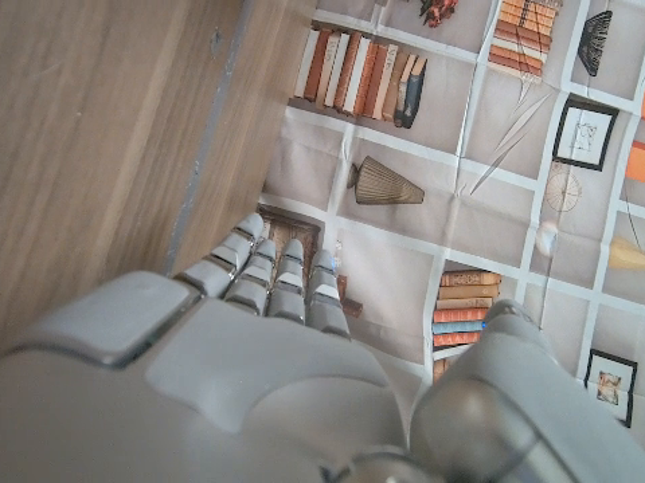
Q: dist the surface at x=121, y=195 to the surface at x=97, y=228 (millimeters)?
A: 21
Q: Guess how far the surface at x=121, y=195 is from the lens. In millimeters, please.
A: 157
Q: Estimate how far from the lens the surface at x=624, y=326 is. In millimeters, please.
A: 558
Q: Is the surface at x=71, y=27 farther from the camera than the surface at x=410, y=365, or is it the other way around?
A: surface at x=410, y=365
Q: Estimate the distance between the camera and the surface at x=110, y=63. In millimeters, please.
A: 129
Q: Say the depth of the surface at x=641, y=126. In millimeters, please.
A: 573
